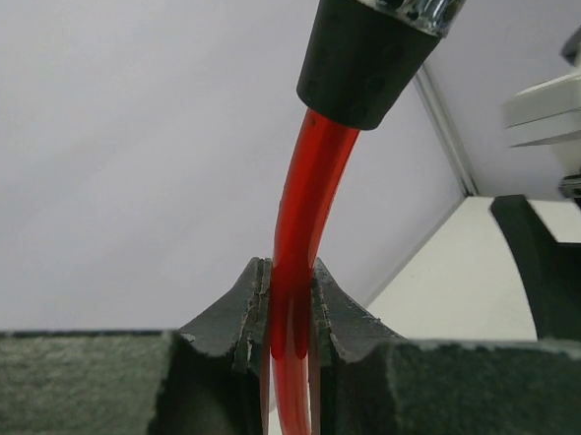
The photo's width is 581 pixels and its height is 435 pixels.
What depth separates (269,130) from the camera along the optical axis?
27.32 inches

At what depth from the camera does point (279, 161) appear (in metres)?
0.707

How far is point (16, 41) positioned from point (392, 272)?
767mm

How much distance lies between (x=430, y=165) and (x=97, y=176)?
687 millimetres

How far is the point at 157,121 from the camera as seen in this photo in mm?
605

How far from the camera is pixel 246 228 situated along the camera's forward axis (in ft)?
2.259

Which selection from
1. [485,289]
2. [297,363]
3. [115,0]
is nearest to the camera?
[297,363]

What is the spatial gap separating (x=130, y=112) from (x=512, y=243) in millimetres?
547

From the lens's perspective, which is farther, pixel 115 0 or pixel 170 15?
pixel 170 15

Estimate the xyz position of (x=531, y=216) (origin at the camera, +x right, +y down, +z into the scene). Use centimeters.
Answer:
(14.0, -0.1, 22.2)

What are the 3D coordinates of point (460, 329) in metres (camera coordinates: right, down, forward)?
(0.278, 0.183, 0.626)

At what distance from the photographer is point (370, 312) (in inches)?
30.52

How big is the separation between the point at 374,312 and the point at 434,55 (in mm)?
534

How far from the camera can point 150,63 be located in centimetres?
59.2

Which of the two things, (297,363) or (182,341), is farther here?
(297,363)

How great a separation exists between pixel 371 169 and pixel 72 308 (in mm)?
596

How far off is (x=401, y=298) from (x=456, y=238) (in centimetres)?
18.2

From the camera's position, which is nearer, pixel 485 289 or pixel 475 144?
pixel 485 289

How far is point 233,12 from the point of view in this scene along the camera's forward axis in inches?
25.35

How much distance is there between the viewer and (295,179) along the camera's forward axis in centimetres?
9.1

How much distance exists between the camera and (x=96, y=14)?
55.3cm

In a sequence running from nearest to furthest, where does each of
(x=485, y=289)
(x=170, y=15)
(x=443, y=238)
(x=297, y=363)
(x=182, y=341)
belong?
(x=182, y=341) → (x=297, y=363) → (x=170, y=15) → (x=485, y=289) → (x=443, y=238)

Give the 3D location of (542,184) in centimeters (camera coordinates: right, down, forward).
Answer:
(51.7, -6.8, 78.6)
